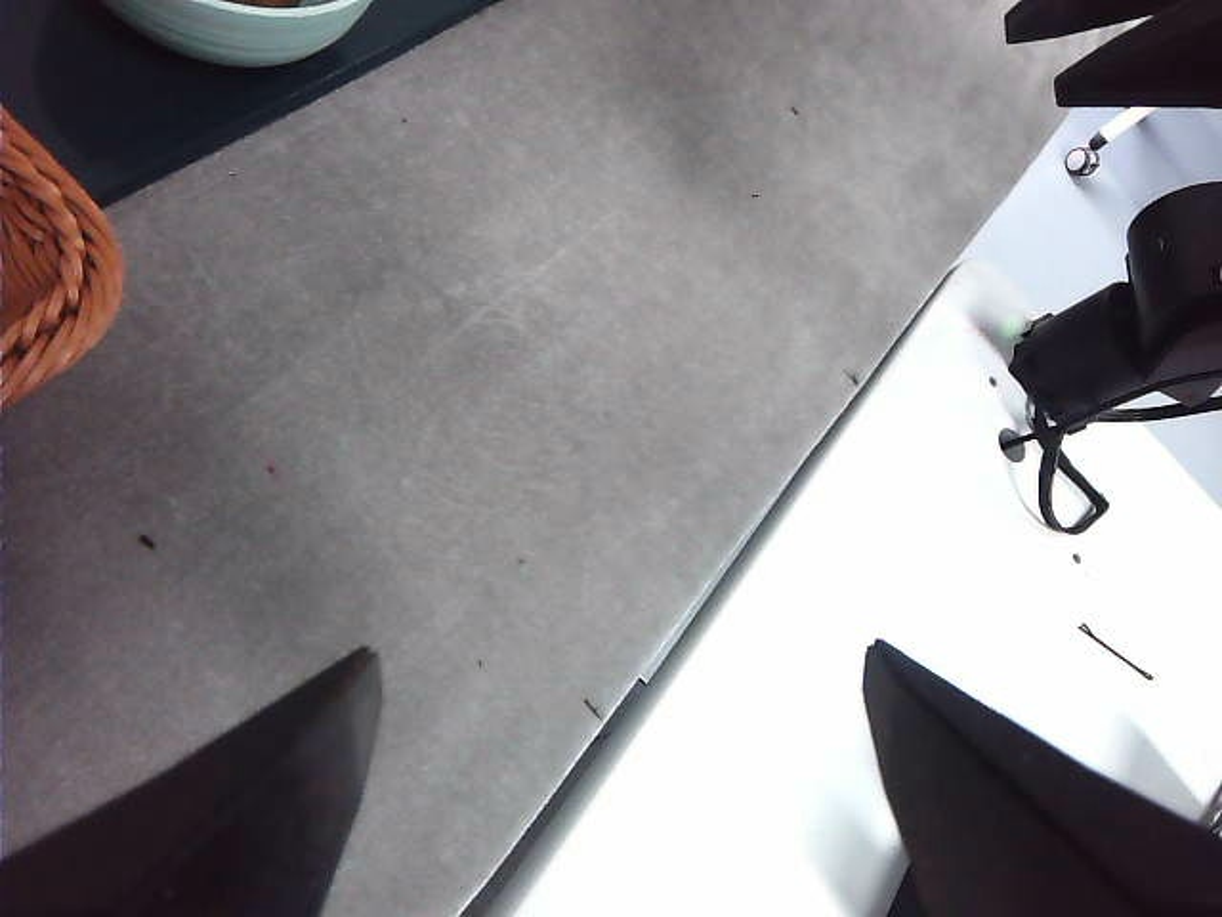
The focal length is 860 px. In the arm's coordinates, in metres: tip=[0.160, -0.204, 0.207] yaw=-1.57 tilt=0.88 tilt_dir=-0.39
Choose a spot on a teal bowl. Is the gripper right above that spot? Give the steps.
Teal bowl: at (226, 33)
Where the gripper would land: (388, 779)
Gap right in the picture ≈ -0.088 m
Gap up in the picture ≈ 0.227 m
Picture right, in the arm's axes = (cos(yaw), sin(yaw)) = (cos(-1.57), sin(-1.57)) = (0.001, -1.000)
Picture up, in the arm's axes = (-sin(yaw), cos(yaw)) = (1.000, 0.001)
Move = gap right · picture right + gap up · picture up = -0.088 · (0.001, -1.000) + 0.227 · (1.000, 0.001) = (0.227, 0.088) m
New position = tip + move = (0.160, -0.204) + (0.227, 0.088) = (0.387, -0.116) m
Length of the move = √(0.227² + 0.088²) = 0.243 m
Lined up (within 0.02 m)? 0.243 ≥ 0.02, so no
